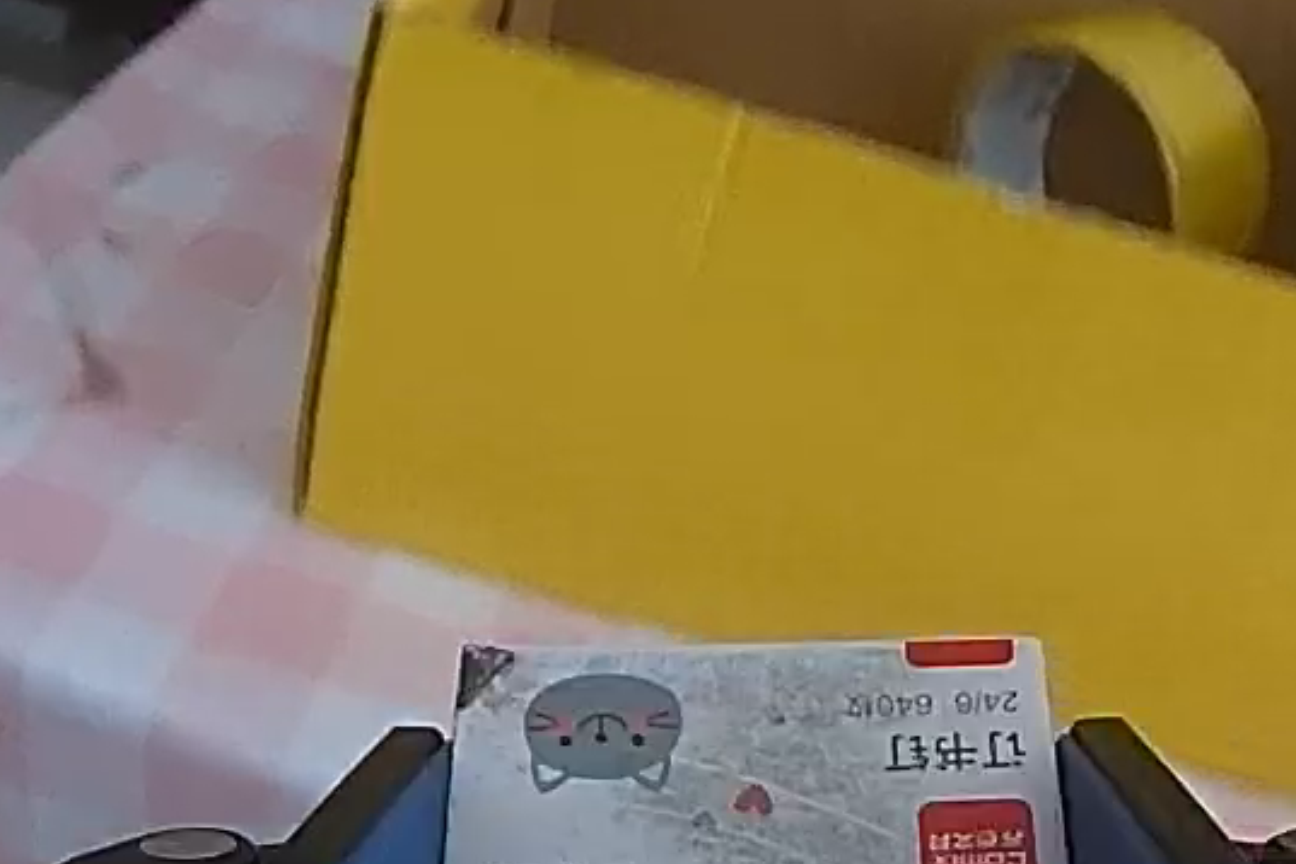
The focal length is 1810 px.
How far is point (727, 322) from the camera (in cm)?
31.8
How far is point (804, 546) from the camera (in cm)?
34.3
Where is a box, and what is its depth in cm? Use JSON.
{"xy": [676, 331], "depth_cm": 32.1}
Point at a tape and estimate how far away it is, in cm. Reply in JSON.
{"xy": [1147, 71], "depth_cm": 44.5}
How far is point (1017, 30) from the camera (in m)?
0.500
